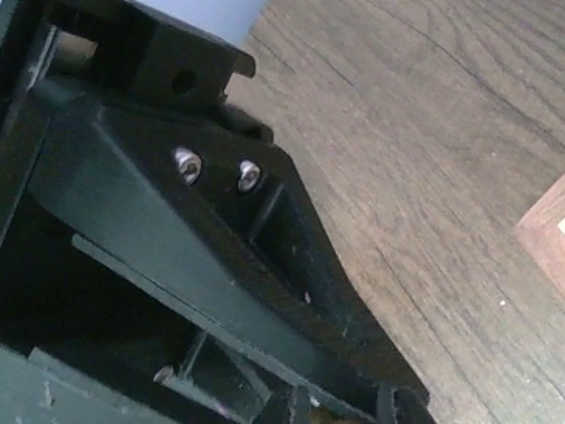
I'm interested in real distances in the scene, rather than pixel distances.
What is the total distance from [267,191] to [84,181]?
0.049m

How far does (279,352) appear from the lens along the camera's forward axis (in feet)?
0.339

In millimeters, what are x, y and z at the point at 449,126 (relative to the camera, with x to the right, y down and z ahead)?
(115, -59, 405)

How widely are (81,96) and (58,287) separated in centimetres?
4.4

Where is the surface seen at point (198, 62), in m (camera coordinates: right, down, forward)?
(-0.020, -0.037, 0.149)

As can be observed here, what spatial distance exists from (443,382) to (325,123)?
0.237 meters

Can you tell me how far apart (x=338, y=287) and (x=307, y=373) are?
1.10 inches

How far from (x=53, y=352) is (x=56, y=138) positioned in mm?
41

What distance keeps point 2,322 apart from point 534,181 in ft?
1.000

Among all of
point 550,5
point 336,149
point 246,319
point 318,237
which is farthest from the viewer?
point 336,149

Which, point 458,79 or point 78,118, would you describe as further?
point 458,79

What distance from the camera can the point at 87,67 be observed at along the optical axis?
0.128 meters

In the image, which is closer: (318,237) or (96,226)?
(96,226)

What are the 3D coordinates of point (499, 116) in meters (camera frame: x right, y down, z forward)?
(0.139, -0.061, 0.375)

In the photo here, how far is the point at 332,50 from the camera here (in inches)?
20.54

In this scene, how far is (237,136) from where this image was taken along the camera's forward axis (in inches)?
5.82

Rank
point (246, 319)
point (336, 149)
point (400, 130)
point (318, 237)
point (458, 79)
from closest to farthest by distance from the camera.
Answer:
point (246, 319)
point (318, 237)
point (458, 79)
point (400, 130)
point (336, 149)

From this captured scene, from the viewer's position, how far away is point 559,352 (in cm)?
31.5

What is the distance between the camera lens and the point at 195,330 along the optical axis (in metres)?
0.154

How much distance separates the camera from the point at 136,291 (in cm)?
15.3

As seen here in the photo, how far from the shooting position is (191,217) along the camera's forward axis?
0.351 feet

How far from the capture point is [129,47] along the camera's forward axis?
135 millimetres

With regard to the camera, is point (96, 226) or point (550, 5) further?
point (550, 5)
